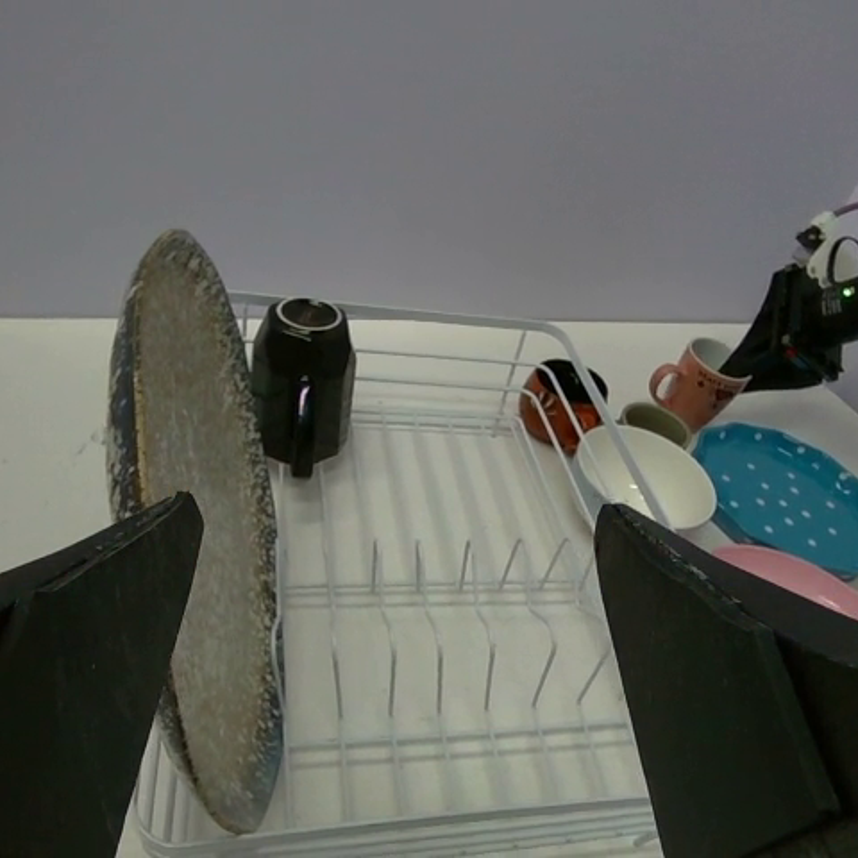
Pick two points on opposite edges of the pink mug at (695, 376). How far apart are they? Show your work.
Real span ≈ 6.6 cm
Edge pixels: (679, 360), (725, 406)
Apparent span = √((725 - 679)² + (406 - 360)²) = 65 px
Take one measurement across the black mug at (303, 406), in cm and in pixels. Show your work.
Real span ≈ 13.2 cm
Edge pixels: (303, 299), (303, 478)
Apparent span = 478 - 299 = 179 px
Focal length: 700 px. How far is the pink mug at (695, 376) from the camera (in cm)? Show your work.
Distance = focal length · real span / apparent span = 700 · 6.6 / 65 = 71.1 cm
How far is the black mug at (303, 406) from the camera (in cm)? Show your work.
Distance = focal length · real span / apparent span = 700 · 13.2 / 179 = 51.6 cm
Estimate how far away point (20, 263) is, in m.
0.620
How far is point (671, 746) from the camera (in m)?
0.105
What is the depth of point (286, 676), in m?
0.438
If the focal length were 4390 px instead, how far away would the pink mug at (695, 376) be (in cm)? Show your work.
Distance = focal length · real span / apparent span = 4390 · 6.6 / 65 = 445.8 cm
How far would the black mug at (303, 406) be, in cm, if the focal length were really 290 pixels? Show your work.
Distance = focal length · real span / apparent span = 290 · 13.2 / 179 = 21.4 cm
